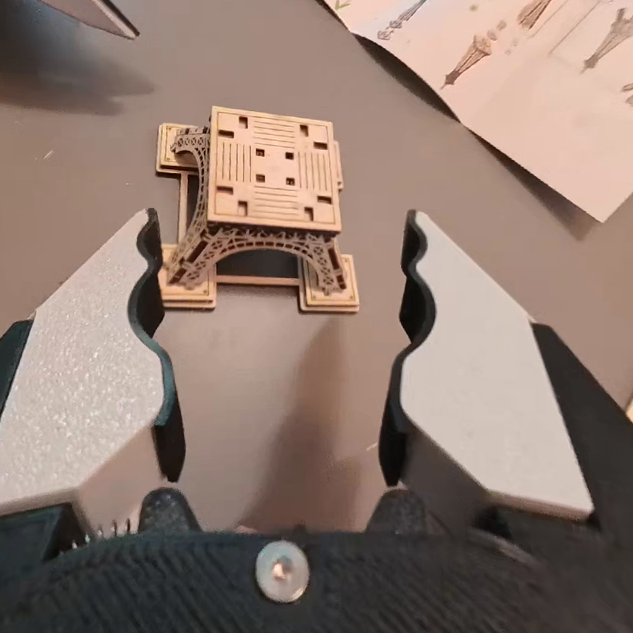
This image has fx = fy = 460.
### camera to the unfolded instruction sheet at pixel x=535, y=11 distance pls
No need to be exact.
approx. 0.24 m

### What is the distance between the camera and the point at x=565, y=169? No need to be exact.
approx. 0.24 m

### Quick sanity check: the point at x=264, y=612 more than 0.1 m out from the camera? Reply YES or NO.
NO

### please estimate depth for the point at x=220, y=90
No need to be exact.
approx. 0.21 m

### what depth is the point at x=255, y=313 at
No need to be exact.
approx. 0.18 m

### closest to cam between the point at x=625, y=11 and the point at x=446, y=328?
the point at x=446, y=328

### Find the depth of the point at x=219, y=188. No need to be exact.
approx. 0.15 m

